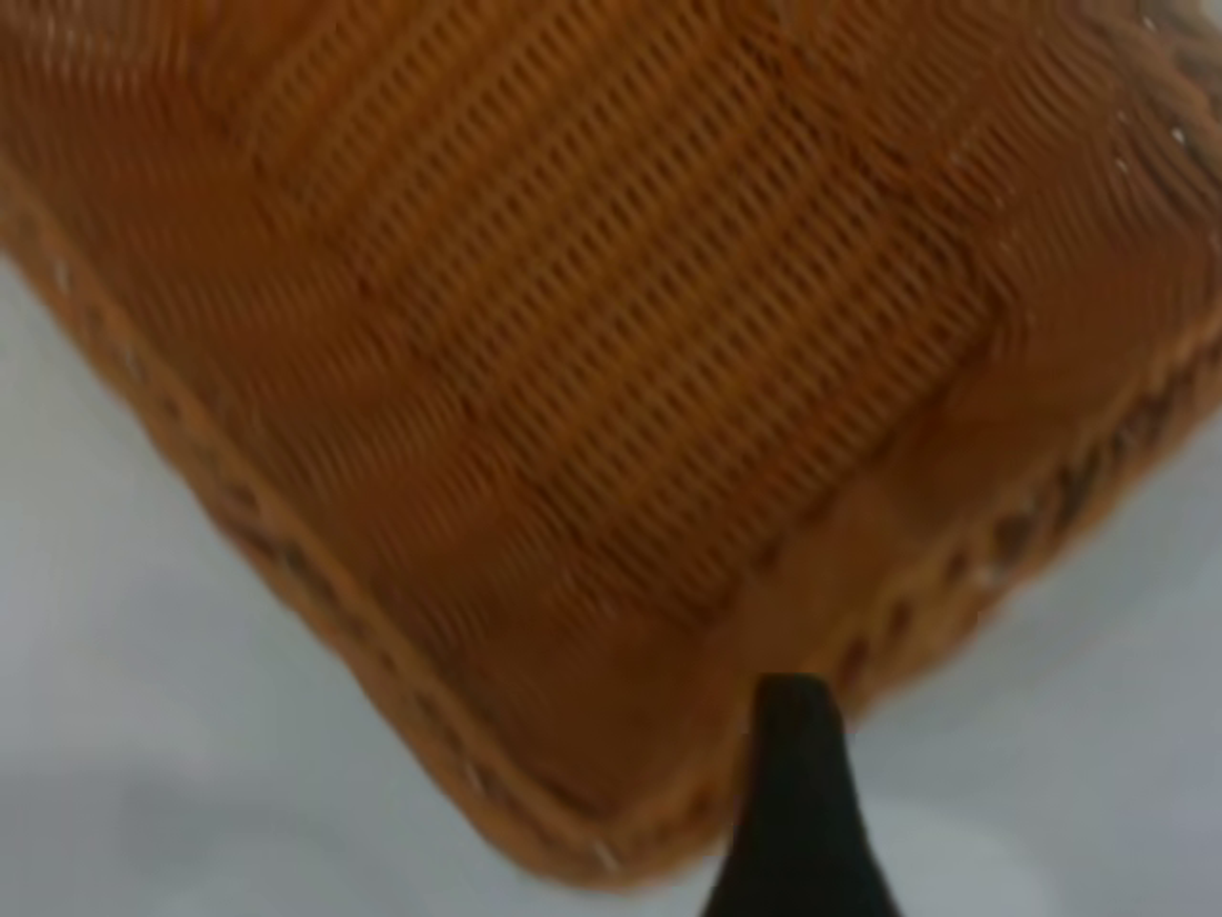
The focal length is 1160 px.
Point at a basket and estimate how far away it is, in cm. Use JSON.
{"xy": [571, 344], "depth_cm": 31.2}
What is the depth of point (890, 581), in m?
0.213
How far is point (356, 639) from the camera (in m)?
0.231
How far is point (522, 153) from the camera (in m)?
0.314
